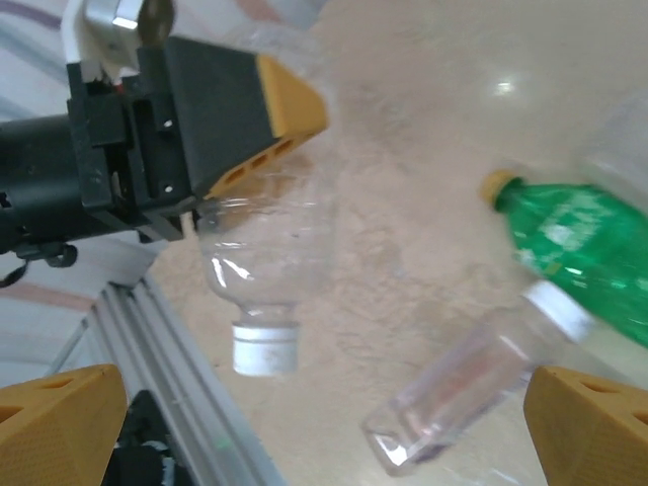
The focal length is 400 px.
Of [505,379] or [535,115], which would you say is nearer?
[505,379]

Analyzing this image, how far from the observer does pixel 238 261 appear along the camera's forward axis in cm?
17.8

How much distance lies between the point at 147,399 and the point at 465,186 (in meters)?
0.44

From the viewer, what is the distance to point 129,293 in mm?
632

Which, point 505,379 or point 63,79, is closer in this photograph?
point 505,379

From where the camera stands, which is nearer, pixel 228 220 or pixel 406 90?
pixel 228 220

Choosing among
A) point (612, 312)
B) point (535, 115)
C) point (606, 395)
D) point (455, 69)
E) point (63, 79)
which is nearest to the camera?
point (606, 395)

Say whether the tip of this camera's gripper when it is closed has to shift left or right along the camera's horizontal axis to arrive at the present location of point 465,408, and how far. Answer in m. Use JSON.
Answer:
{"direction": "right", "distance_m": 0.085}

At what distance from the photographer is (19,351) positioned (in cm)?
60.9

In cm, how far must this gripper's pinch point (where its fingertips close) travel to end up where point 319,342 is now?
29.8

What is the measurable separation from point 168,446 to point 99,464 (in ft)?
1.36

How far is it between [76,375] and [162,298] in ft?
1.64

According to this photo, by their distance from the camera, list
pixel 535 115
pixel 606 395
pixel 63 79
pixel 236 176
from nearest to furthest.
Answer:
1. pixel 606 395
2. pixel 236 176
3. pixel 535 115
4. pixel 63 79

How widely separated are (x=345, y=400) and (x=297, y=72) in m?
0.28

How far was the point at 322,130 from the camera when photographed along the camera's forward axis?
0.18m

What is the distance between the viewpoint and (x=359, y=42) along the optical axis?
49.1 centimetres

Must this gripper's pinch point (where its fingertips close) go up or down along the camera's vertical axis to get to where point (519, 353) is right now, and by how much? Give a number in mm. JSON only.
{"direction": "down", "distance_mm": 34}

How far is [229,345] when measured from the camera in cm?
44.9

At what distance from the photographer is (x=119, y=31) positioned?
179 millimetres

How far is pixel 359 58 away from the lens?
482 mm

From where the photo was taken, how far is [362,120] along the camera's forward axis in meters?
0.45

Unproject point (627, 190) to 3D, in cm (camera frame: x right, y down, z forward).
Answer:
(18.7, -3.0, 24.2)

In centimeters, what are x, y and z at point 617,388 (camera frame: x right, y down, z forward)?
(5.8, 2.9, 7.8)

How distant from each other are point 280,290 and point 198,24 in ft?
1.62

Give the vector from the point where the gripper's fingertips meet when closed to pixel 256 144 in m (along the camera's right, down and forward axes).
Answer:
(-0.025, -0.071, 0.058)

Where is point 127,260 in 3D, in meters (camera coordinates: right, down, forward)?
(-0.314, 0.033, 0.641)

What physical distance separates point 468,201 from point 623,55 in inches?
6.39
